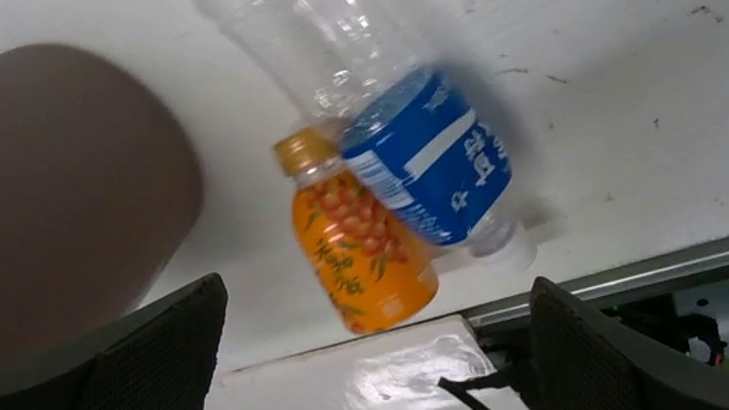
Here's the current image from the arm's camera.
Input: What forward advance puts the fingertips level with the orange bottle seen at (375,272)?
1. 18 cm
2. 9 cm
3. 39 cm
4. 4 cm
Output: 2
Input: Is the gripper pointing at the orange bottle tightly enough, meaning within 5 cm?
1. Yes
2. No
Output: 2
